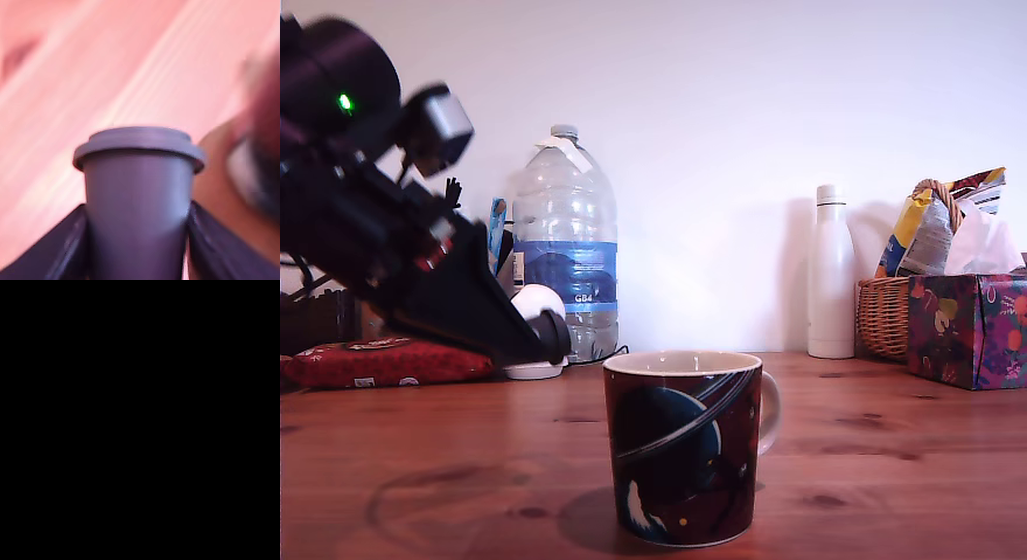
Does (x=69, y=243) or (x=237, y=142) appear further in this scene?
(x=237, y=142)

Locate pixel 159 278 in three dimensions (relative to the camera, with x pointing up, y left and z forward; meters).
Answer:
(-0.031, -0.004, 0.108)

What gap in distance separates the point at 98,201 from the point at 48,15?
15.2 centimetres

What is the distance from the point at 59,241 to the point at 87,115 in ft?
0.390

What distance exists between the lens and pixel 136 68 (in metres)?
0.234

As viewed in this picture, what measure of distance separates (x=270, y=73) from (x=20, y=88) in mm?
114

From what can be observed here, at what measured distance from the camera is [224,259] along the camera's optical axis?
9.4cm

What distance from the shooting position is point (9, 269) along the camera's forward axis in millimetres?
92

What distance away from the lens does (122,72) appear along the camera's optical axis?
23.1cm

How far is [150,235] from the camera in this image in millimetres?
109

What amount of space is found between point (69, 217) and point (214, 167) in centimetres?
11.2

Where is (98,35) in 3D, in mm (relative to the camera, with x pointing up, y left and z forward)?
(54, 21, 238)

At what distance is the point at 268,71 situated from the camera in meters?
0.169

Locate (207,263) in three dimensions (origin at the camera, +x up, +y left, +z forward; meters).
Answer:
(-0.025, -0.014, 0.099)

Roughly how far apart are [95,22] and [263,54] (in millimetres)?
91

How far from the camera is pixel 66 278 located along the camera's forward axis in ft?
0.317

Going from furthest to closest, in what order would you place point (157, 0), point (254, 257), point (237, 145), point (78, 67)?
point (157, 0) > point (78, 67) > point (237, 145) > point (254, 257)

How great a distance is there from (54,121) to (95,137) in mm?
102

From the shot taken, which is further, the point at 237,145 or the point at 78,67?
the point at 78,67

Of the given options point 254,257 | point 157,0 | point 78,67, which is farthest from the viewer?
point 157,0

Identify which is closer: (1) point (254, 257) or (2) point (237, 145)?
(1) point (254, 257)

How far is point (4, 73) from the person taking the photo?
0.717ft

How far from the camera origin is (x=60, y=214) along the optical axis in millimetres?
196
